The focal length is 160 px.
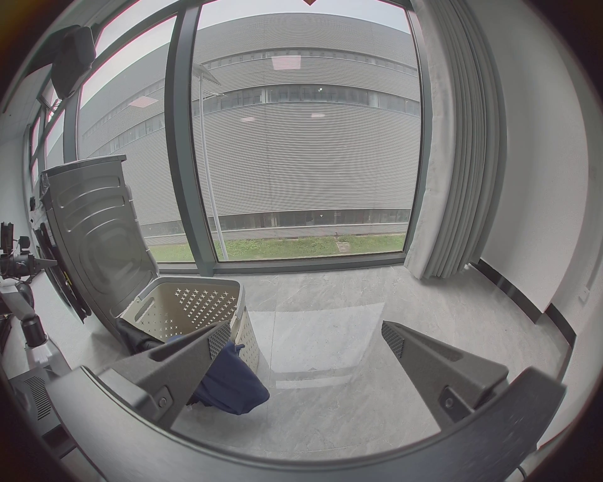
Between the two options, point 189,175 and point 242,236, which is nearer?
point 189,175

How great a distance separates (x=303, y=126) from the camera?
0.786 meters

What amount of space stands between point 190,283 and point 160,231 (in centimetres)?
84.9

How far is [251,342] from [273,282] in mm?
517

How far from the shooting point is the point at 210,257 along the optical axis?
1037mm

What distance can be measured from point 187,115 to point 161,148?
26.3 centimetres

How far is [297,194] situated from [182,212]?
0.679m

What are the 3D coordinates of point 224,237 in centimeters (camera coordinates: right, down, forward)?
(-52.3, -2.2, 104.9)

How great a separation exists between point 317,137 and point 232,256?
0.954m

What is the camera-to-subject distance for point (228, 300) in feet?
1.674

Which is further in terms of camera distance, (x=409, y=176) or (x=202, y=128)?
(x=409, y=176)

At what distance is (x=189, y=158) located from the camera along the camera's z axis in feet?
2.488

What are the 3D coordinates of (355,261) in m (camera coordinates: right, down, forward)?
(0.372, 0.146, 1.100)

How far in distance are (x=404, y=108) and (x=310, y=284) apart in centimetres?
126.6

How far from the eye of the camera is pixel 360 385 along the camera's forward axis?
0.445 metres

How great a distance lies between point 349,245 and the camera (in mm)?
1137

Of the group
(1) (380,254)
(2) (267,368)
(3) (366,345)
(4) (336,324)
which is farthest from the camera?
(1) (380,254)

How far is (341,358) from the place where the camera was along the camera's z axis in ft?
1.810

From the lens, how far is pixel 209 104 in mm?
676

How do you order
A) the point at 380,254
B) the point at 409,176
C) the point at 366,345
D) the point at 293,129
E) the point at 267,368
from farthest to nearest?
the point at 380,254 > the point at 409,176 > the point at 293,129 > the point at 366,345 > the point at 267,368

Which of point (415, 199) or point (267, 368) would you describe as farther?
point (415, 199)

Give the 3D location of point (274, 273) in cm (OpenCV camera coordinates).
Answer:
(-18.1, 21.8, 108.6)

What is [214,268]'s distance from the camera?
106.0 cm
